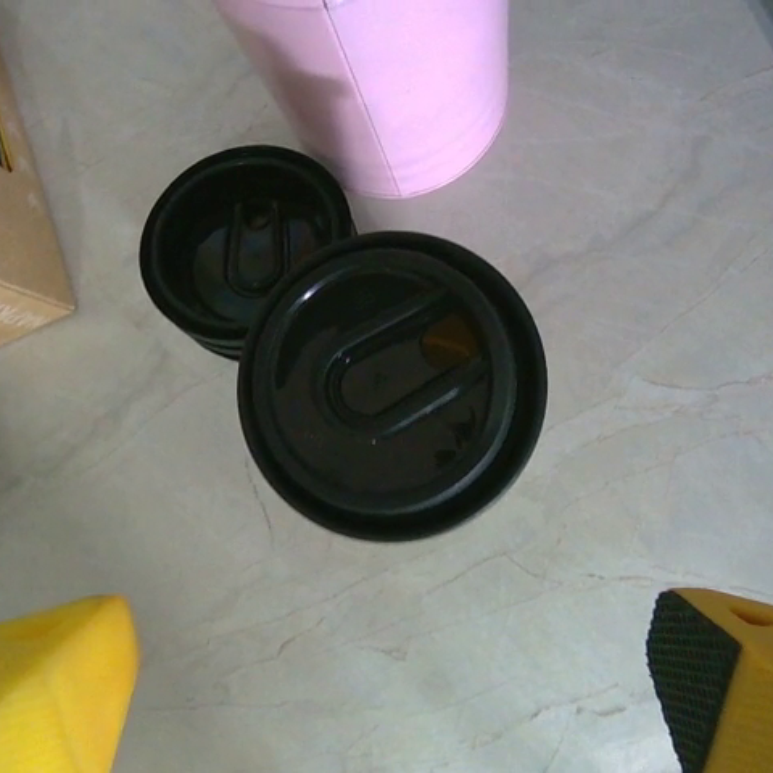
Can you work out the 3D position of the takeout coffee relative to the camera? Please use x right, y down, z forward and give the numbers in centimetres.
(0.2, -0.1, 17.6)
